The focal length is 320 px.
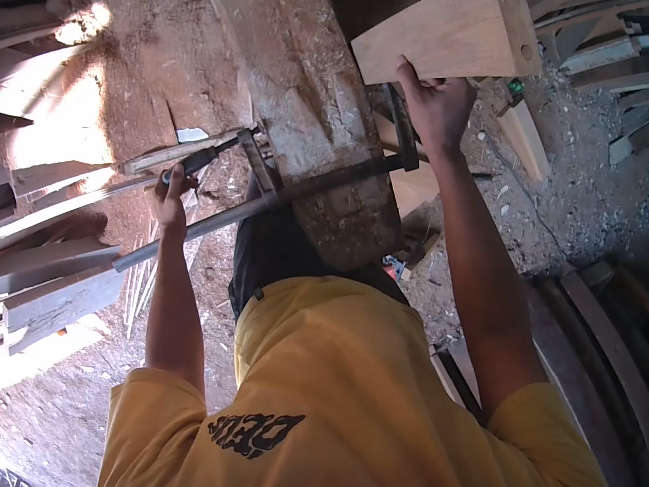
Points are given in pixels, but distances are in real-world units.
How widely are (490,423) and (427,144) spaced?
33.2 cm

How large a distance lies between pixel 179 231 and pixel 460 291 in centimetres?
46.5

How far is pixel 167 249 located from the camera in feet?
1.63

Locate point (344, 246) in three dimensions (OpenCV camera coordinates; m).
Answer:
(0.043, 0.007, 0.681)

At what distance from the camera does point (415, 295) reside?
1618 millimetres

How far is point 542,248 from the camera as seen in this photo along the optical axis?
5.528ft

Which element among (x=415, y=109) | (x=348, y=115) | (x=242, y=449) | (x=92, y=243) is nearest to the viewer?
(x=242, y=449)

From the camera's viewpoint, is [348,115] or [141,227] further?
[141,227]

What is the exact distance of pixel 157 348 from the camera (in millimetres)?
394

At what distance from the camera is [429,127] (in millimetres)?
359

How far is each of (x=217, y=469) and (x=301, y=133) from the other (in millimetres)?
525

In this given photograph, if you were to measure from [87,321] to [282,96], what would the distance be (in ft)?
4.90

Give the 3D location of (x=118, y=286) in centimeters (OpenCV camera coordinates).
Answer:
(-93.8, 18.3, 121.9)

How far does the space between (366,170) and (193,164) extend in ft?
1.06

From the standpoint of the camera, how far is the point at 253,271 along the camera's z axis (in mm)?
521

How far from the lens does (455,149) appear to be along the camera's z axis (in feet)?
1.19

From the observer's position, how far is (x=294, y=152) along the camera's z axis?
56.8 cm

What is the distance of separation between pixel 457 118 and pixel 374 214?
0.33m

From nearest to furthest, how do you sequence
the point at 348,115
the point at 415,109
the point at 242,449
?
the point at 242,449
the point at 415,109
the point at 348,115

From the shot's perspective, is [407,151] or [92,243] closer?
[407,151]

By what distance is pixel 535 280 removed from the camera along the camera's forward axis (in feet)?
5.65

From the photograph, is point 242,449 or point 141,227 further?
point 141,227

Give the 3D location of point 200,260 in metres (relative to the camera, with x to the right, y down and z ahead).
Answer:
(-0.523, 0.066, 1.269)
